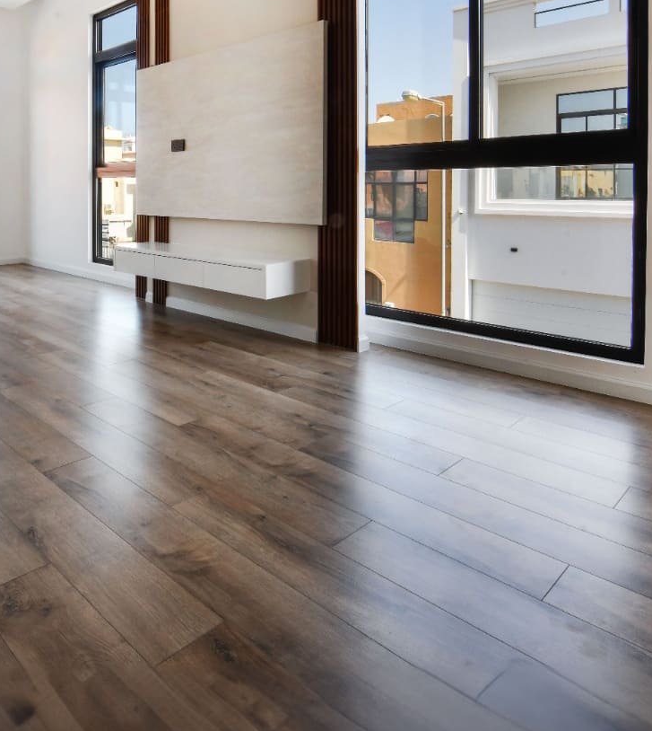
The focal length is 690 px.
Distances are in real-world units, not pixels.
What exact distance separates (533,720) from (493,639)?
261 mm

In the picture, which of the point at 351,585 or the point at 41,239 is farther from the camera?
the point at 41,239

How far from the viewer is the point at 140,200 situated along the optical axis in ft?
20.9

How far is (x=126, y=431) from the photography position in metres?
3.05

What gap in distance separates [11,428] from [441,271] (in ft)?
12.6

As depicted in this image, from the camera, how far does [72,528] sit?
7.08 ft

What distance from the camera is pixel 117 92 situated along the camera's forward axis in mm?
7487

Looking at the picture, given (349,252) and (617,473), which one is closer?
(617,473)

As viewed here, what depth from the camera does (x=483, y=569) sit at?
2.16m

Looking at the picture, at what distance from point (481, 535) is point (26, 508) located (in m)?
1.50

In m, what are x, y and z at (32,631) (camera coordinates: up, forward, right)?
(-0.65, 1.65, -0.74)

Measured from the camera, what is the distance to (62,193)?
819cm

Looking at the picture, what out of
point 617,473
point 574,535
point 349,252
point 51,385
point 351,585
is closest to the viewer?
point 351,585

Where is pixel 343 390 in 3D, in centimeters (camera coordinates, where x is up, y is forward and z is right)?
(-12, 394, 5)

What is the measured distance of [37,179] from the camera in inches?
338

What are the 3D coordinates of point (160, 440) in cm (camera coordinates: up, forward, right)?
(-32, 298, -75)

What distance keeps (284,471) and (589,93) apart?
465 cm

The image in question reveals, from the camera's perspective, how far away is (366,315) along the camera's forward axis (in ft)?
16.8

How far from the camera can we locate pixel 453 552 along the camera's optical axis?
225 centimetres

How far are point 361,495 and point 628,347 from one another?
2167mm

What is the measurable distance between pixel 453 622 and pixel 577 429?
5.96ft

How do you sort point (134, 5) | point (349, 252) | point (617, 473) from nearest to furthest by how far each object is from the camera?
point (617, 473)
point (349, 252)
point (134, 5)

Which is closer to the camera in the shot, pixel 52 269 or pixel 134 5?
pixel 134 5
